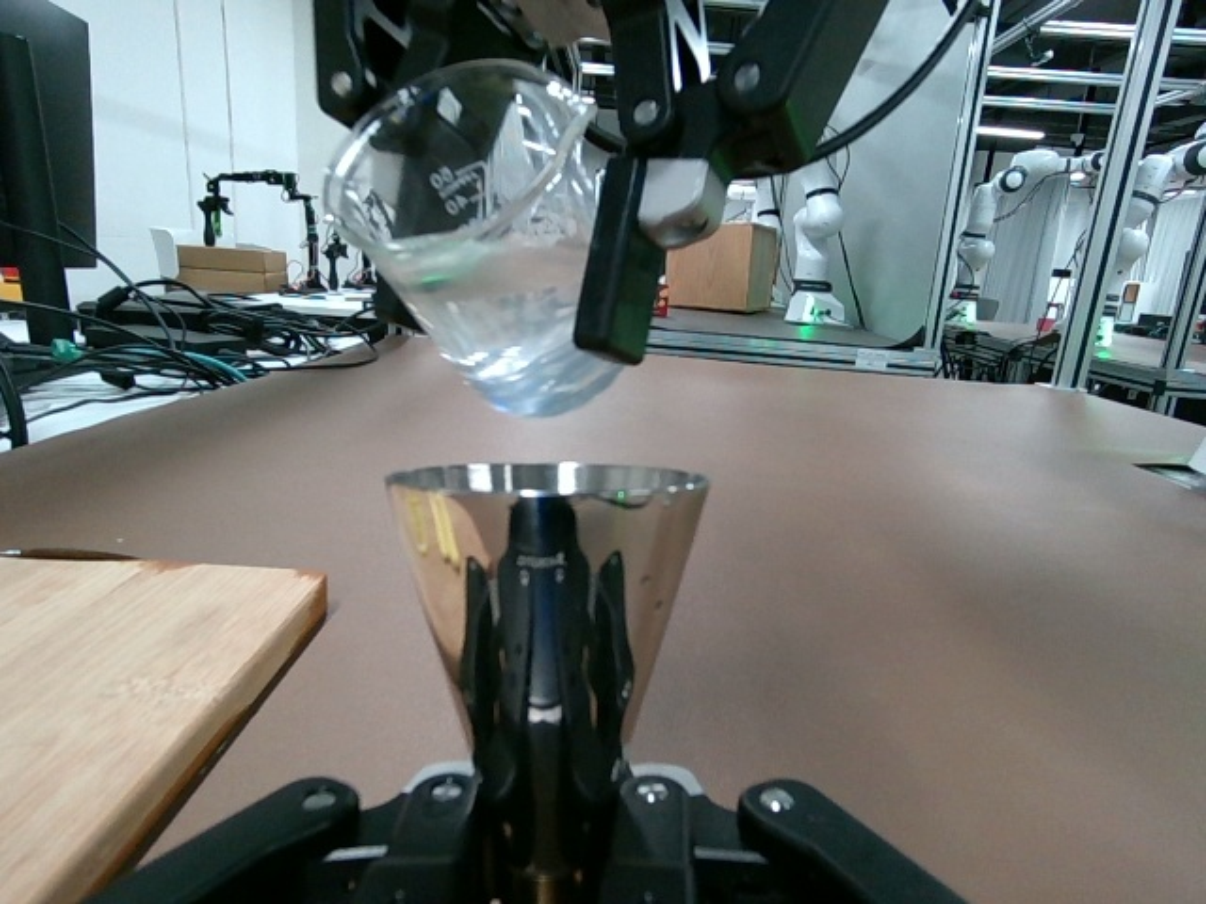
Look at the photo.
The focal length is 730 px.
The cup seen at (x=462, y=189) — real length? approximately 104 mm
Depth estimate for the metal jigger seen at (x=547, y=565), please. approximately 97 mm
